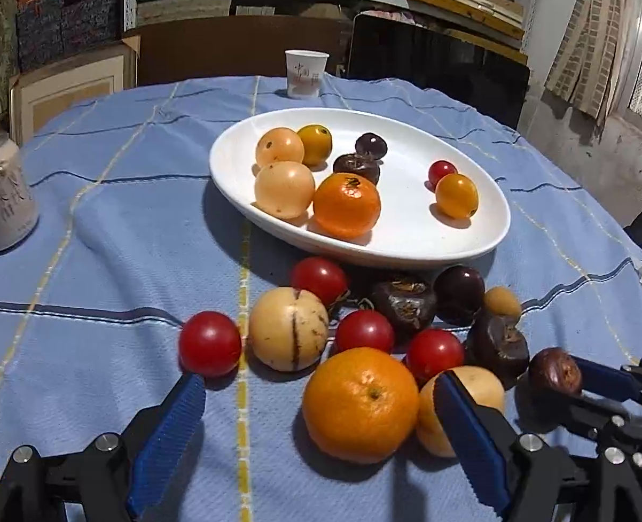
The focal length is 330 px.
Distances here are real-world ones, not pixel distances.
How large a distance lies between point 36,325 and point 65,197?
14.6 centimetres

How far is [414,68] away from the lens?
121.9cm

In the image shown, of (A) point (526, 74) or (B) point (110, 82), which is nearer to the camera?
(B) point (110, 82)

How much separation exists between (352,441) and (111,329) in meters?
0.142

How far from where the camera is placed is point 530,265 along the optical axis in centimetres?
24.5

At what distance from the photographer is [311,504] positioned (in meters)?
0.106

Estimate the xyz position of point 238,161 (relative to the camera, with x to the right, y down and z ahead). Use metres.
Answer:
(-0.070, -0.086, 0.266)

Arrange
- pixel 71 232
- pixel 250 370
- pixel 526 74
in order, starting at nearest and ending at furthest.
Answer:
pixel 250 370
pixel 71 232
pixel 526 74

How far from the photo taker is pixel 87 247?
7.80 inches

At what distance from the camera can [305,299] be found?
15.0 cm

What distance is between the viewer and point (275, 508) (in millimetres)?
104

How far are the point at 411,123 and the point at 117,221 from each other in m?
0.450

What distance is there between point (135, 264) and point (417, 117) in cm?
50.7

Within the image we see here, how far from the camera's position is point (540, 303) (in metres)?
0.211

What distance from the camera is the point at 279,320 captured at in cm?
14.1

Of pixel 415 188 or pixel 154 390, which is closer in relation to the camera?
pixel 154 390

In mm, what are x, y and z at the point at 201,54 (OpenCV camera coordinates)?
(-474, -842, 1072)

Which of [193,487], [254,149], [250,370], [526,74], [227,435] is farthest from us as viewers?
[526,74]

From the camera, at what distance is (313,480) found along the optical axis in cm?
11.5

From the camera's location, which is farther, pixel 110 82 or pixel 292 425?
pixel 110 82

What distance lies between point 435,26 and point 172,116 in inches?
58.31

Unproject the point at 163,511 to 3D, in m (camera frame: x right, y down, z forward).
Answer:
(-0.065, 0.100, 0.093)

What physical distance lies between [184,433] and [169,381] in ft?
0.186
